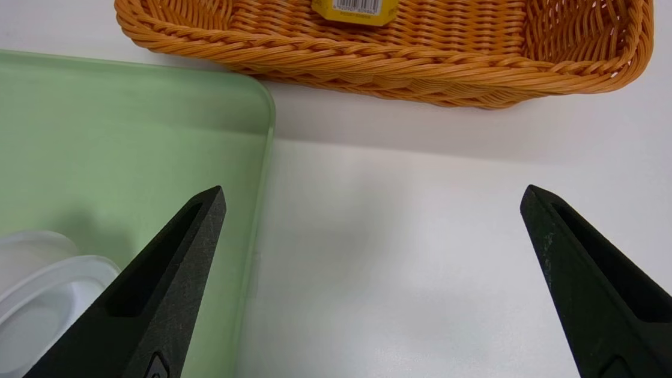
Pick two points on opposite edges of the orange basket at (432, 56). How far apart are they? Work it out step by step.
True size ≈ 26.4 cm
Edge pixels: (160, 52), (652, 52)
Apparent size = 652 - 160 = 492 px
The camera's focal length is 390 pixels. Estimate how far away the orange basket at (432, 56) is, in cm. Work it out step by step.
Distance = focal length · true size / apparent size = 390 · 26.4 / 492 = 20.9 cm
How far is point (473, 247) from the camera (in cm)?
26.9
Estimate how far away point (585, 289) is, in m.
0.09
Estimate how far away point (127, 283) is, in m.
0.08
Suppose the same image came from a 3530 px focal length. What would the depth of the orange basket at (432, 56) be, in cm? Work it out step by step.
Distance = focal length · true size / apparent size = 3530 · 26.4 / 492 = 189.4 cm
